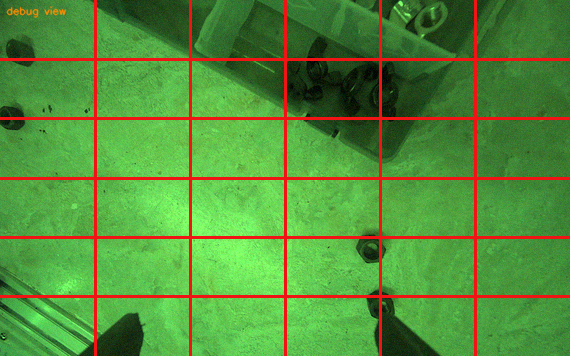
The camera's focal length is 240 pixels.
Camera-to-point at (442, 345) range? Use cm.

23.8

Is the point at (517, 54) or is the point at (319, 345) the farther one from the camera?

point at (319, 345)

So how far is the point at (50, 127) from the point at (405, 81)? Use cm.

35.6

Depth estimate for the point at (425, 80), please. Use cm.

18.6

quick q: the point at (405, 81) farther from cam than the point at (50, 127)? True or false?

false

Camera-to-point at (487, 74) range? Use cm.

21.2

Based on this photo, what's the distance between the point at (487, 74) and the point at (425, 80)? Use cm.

6.4

